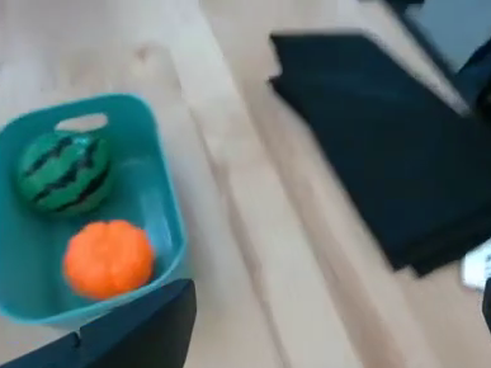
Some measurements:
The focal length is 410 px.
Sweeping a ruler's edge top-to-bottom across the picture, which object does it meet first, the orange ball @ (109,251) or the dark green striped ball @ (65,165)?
The dark green striped ball
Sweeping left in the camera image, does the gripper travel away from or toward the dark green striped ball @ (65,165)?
Toward
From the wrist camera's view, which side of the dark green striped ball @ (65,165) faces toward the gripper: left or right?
Right
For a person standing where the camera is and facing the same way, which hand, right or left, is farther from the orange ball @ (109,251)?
Right
